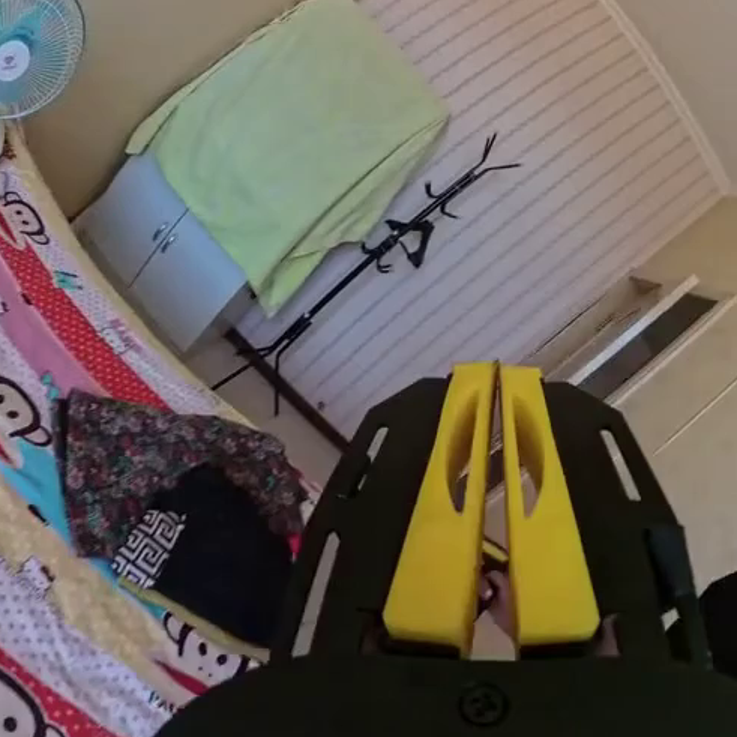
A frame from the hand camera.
<question>How far away does the black shirt at (219, 556) sit from the point where this was shot?</question>
<answer>0.622 meters</answer>
<question>How much greater is the camera distance to the spot at (224, 270) than to the spot at (264, 497)?</question>
<answer>0.817 meters</answer>
<question>the spot at (695, 21) vs the spot at (275, 461), which is further away</question>
<answer>The spot at (695, 21)</answer>
<question>Give the depth of the spot at (680, 303) relative to the camera.</question>
<answer>1.325 meters</answer>
<question>So how far away from us is the spot at (317, 33) in this picture?</question>
<answer>1.399 meters</answer>
<question>How far is it from the spot at (275, 461) over to the black shirt at (219, 556)?</question>
<answer>0.263 meters</answer>
